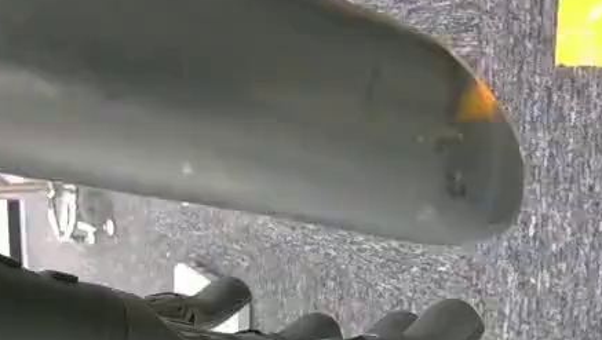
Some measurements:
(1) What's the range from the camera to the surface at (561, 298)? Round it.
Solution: 64 cm
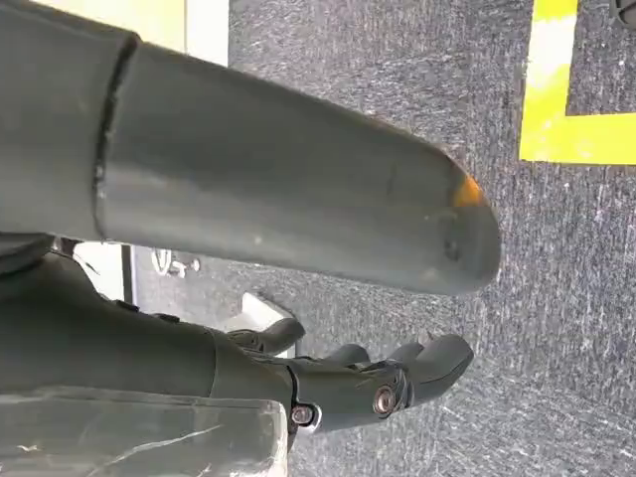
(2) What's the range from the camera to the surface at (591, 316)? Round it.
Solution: 55 cm
